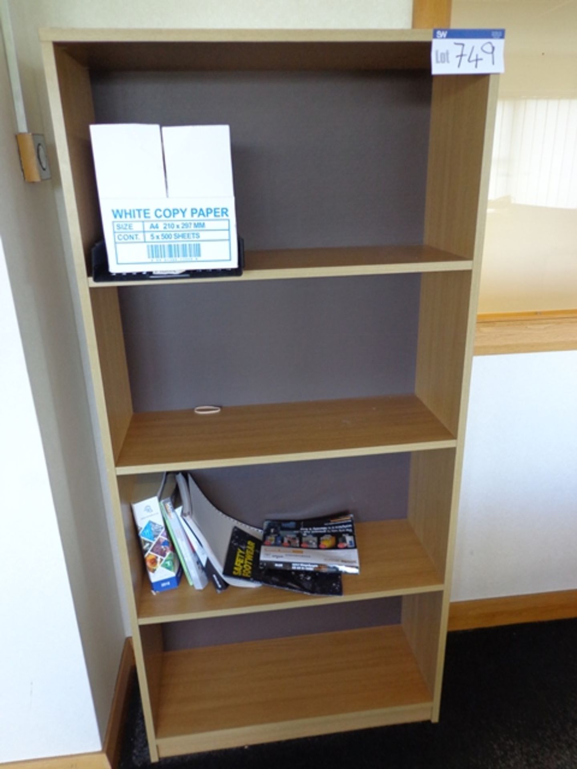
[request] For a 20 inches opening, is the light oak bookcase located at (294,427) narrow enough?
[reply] no
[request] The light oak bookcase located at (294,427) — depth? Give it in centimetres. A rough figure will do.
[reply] about 173 centimetres
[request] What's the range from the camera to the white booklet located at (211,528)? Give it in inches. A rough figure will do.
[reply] about 72 inches
